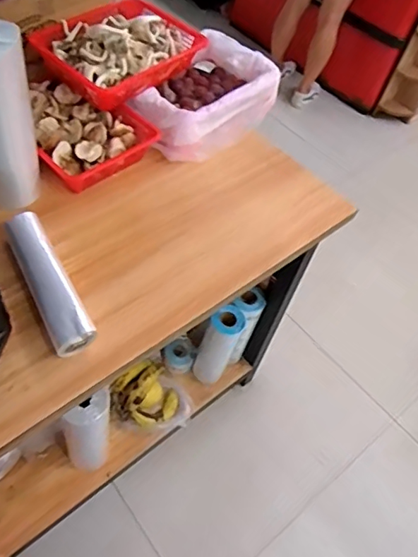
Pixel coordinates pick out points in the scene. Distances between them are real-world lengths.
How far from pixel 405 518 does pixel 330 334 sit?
565mm

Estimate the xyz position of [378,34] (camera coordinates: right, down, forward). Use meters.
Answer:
(0.781, -1.137, 2.333)

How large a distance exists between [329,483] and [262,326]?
461 mm

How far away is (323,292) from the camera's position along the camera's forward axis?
187.2 cm

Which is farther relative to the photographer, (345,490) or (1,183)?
(345,490)

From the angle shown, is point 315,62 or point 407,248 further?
point 315,62

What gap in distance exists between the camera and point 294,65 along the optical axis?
265.9cm

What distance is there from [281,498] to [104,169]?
3.430 ft

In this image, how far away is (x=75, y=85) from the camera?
917 mm

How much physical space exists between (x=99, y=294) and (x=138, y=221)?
0.172 meters

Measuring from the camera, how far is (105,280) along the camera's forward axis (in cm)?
81.7

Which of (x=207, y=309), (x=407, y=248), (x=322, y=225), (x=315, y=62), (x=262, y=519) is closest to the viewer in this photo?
(x=207, y=309)

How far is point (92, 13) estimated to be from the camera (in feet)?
3.221

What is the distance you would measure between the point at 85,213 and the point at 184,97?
381 millimetres

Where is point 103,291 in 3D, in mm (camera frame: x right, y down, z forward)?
(-172, 19, 804)

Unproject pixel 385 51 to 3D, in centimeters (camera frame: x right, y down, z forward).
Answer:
(83.5, -108.3, 239.7)

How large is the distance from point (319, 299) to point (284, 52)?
1394mm

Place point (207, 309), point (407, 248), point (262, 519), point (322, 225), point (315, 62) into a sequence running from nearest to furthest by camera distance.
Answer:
point (207, 309), point (322, 225), point (262, 519), point (407, 248), point (315, 62)

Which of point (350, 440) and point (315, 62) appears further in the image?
point (315, 62)

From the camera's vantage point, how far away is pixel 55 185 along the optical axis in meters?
0.936

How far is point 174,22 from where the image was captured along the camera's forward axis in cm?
107.5

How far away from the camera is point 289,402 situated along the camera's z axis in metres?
1.572

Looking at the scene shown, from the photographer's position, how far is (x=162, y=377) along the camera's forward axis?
1.417 meters
